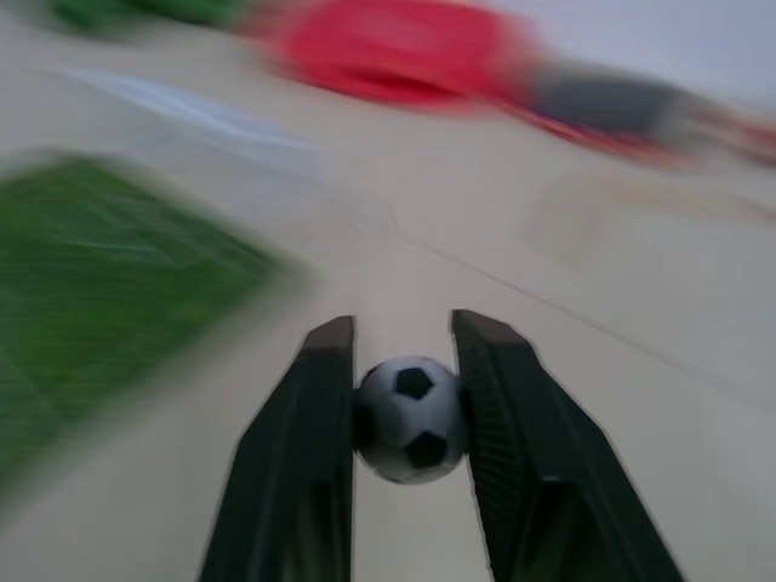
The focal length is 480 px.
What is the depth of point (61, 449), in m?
0.148
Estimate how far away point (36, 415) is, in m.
0.156
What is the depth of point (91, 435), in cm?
15.1
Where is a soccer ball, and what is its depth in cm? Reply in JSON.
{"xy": [411, 416], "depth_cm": 7.6}
